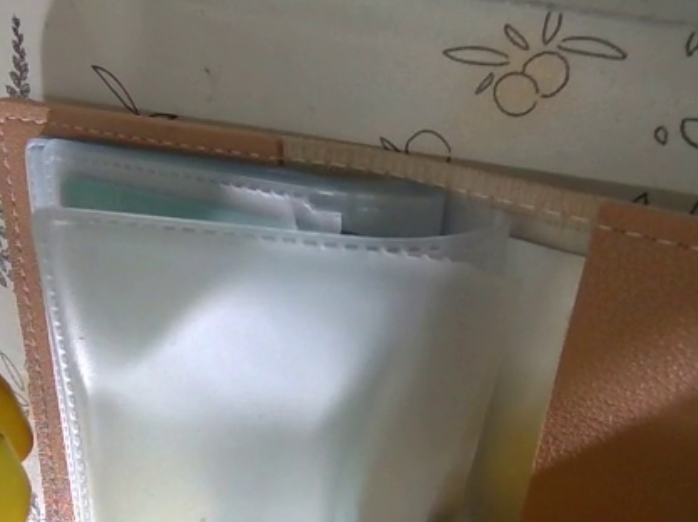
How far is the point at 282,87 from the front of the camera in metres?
0.09

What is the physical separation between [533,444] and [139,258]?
59 mm

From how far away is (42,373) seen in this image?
126 mm

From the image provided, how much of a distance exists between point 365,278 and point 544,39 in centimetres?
3.4

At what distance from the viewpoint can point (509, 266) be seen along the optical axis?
0.08m

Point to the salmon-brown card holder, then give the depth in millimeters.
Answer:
[690,414], 66 millimeters

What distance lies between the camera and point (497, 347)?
8.2 centimetres

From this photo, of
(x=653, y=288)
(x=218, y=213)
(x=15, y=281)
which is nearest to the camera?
(x=653, y=288)

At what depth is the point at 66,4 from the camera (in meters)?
0.11

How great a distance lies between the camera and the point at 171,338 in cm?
9.5

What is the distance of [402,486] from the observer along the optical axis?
88mm

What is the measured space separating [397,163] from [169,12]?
0.04m

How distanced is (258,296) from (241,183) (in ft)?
0.05

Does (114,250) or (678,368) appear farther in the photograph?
(114,250)

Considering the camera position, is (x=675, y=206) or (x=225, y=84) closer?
(x=675, y=206)

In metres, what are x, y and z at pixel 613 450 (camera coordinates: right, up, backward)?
(0.029, -0.021, -0.070)

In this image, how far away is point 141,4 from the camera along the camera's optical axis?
99mm

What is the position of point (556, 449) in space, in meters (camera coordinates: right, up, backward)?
(0.023, -0.021, -0.073)
